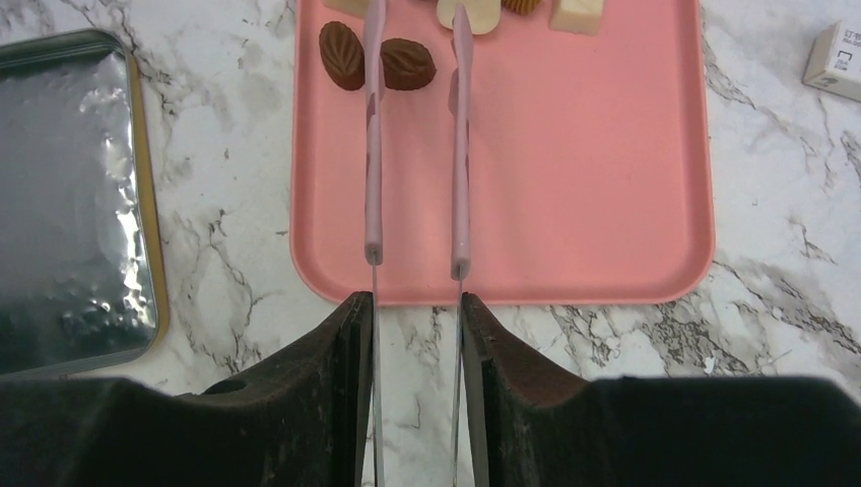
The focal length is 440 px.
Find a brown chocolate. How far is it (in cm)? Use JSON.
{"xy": [407, 61], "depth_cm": 23.4}
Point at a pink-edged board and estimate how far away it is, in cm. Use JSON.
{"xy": [593, 220], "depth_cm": 23.9}
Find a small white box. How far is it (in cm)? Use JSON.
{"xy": [833, 75], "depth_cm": 23.7}
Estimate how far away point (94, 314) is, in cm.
23.5
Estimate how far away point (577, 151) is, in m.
0.243
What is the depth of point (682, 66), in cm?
24.5
